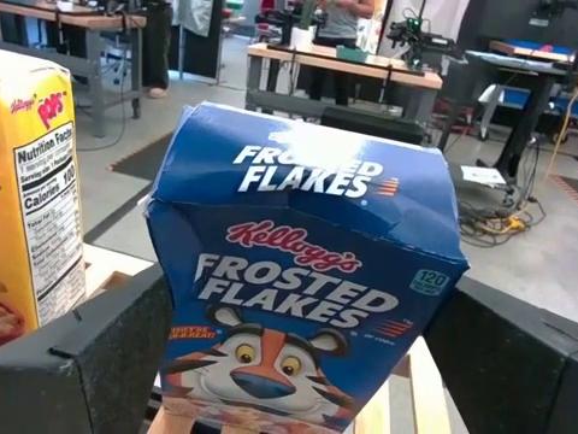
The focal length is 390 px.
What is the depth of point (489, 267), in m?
2.082
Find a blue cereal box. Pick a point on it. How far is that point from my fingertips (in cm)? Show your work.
Where the fingertips would meet: at (304, 280), depth ≈ 10.9 cm
Blue cereal box: at (301, 211), depth ≈ 7.9 cm
Ahead = object depth − fingertip depth = 7.9 − 10.9 = -3.0 cm
Right of the fingertips ≈ -0.4 cm
Down from the fingertips ≈ -1.9 cm
Total distance = √(ahead² + right² + down²) = √((-3.0)² + (-0.4)² + (-1.9)²) = 3.6 cm
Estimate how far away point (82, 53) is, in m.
2.938
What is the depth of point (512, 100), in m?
3.643
